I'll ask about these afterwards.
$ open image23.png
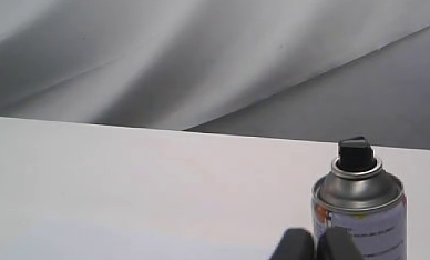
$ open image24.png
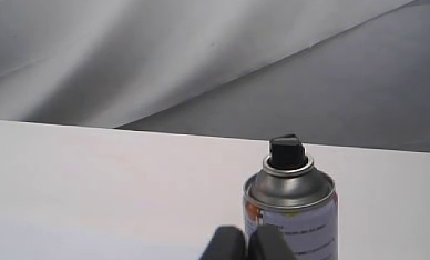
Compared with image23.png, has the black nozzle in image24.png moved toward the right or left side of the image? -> left
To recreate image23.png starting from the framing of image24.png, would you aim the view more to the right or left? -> left
